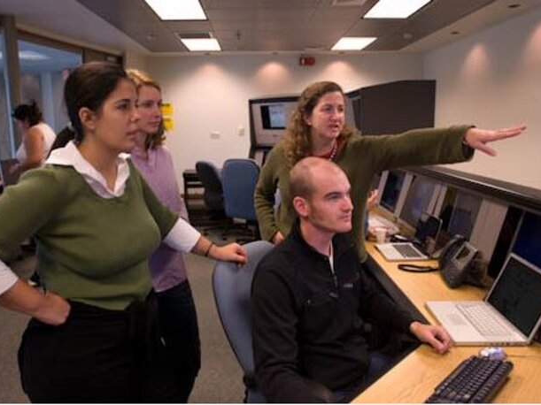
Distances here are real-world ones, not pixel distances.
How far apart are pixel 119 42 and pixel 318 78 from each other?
311 centimetres

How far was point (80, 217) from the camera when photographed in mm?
1180

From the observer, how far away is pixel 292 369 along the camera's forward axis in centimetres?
130

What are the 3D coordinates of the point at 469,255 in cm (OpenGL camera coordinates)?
(78, -21, -200)

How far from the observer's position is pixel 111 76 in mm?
1237

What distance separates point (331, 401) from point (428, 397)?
235mm

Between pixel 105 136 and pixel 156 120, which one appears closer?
pixel 105 136

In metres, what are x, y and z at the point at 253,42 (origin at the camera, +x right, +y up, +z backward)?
(-0.23, 2.16, -6.86)

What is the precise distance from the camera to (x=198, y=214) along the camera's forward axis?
724 cm

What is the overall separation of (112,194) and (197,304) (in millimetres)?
2638

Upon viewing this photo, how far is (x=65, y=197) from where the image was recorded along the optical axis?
115 centimetres

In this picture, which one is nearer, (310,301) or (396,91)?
(310,301)

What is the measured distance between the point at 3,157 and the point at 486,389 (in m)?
5.58

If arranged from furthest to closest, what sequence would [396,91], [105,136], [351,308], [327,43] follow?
[327,43] → [396,91] → [351,308] → [105,136]

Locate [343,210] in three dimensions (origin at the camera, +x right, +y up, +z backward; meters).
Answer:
(0.21, -0.02, -1.45)

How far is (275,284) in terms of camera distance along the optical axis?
1383 millimetres

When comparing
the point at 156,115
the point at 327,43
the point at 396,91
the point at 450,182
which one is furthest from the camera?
the point at 327,43

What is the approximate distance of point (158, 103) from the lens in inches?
71.4

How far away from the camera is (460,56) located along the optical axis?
275 inches

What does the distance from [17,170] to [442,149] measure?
14.0ft

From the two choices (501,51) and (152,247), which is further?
(501,51)

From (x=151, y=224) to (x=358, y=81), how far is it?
7.32 m

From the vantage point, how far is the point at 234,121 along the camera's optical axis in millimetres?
8165
